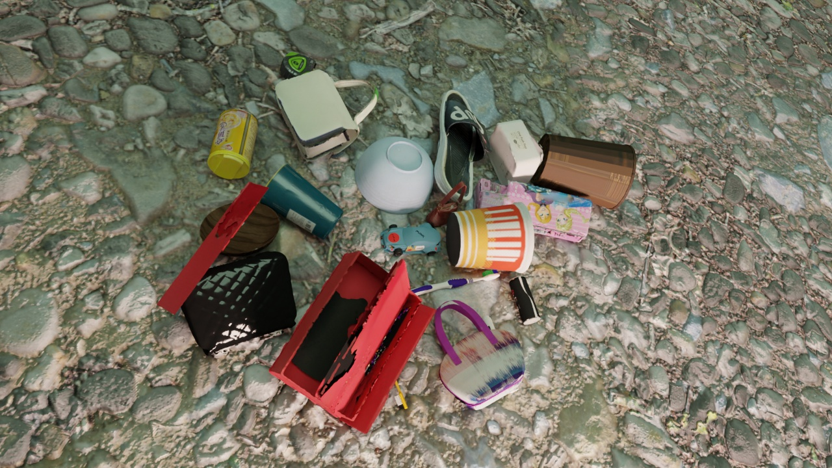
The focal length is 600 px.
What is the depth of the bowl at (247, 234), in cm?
92.7
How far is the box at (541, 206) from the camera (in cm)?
113.0
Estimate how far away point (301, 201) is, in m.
0.938
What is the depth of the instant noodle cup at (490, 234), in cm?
103.0
